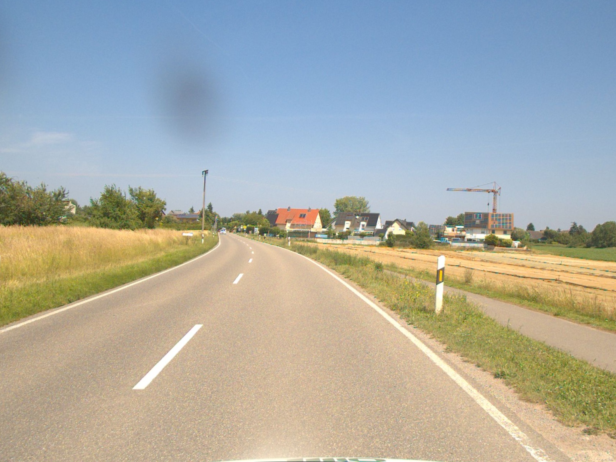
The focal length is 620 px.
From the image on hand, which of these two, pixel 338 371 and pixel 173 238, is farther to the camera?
pixel 173 238

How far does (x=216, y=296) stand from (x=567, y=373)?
30.3 feet

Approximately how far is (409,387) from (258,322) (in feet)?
15.8

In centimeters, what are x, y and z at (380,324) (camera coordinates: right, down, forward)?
(121, 148, 1038)

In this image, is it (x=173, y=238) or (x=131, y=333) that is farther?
(x=173, y=238)

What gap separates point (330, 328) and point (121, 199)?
2422 inches

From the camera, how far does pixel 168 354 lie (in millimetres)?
7836

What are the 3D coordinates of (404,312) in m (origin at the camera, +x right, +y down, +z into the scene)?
(1.79, 1.44, 11.61)

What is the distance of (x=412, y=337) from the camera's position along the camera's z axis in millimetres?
9106

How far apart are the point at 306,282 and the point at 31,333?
411 inches

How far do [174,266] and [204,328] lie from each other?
17.4m

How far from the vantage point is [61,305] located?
1264 cm

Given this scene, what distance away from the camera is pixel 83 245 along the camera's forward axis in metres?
31.9

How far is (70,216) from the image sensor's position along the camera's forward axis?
55005mm

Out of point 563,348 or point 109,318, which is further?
point 109,318

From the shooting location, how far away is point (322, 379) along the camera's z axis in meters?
6.47

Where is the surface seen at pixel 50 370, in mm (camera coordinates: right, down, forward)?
(-2884, 1484, 6941)

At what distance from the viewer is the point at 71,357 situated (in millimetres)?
7508

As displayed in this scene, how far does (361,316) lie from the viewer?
11.2 m

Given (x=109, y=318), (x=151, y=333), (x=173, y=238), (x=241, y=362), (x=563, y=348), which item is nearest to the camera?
(x=241, y=362)

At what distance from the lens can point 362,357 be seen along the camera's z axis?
7.69 metres

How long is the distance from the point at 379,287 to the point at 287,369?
30.0 ft

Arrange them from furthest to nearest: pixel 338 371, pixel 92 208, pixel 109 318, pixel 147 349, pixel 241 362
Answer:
pixel 92 208, pixel 109 318, pixel 147 349, pixel 241 362, pixel 338 371
